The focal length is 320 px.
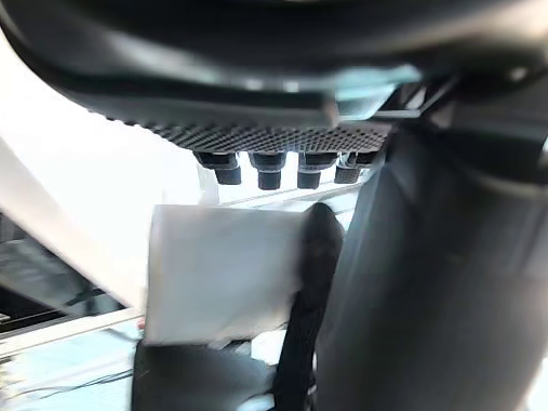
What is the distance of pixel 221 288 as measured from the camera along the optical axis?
6.09 inches

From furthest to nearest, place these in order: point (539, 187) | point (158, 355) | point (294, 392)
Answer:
point (158, 355)
point (294, 392)
point (539, 187)

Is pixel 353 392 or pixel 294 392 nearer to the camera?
pixel 353 392

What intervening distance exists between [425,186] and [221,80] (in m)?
0.035

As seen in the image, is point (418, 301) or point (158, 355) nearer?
point (418, 301)

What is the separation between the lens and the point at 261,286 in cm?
15.5

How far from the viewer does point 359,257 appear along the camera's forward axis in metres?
0.060

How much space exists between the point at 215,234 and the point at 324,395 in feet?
0.321

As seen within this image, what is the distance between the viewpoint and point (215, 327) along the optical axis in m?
0.159

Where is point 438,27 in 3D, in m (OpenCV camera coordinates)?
(0.020, -0.021, 0.041)

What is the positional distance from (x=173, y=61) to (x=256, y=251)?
0.114m

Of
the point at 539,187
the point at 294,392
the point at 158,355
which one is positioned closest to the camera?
the point at 539,187

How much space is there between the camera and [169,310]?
0.507ft

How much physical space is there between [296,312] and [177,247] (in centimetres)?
6.6

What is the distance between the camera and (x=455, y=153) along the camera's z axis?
0.046 m

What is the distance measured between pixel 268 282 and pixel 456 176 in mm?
121

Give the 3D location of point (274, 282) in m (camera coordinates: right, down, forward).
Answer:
(0.000, 0.038, 0.156)

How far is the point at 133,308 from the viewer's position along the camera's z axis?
0.506 metres

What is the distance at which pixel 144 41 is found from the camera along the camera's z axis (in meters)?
0.047

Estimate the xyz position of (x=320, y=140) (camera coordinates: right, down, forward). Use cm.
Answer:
(1.1, -1.5, 7.5)

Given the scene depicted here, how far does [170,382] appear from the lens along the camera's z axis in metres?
0.166

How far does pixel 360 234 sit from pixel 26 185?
26.8 centimetres
